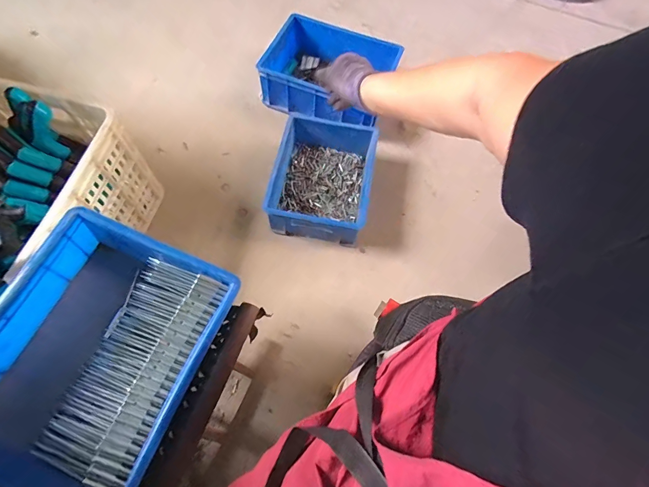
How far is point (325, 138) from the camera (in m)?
0.95
